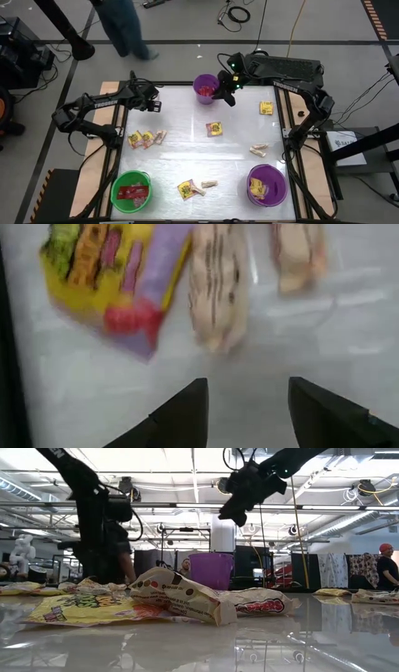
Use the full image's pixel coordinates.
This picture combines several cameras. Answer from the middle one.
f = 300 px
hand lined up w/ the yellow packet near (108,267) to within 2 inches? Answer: no
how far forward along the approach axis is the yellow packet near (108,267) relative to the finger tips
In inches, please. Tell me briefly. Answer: Something like 1.4 inches.
